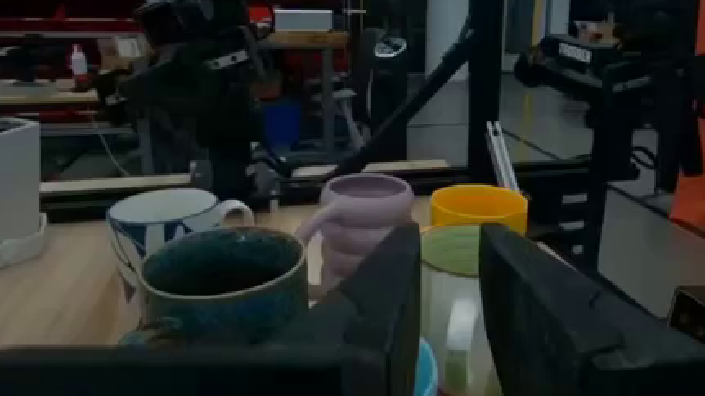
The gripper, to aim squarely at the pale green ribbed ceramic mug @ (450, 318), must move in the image down.
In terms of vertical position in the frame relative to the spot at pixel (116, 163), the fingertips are further down.
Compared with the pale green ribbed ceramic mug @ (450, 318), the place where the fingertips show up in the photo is higher.
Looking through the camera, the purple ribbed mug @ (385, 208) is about 457 millimetres away.
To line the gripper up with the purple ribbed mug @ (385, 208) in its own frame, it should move 32 millimetres left and 141 millimetres down.
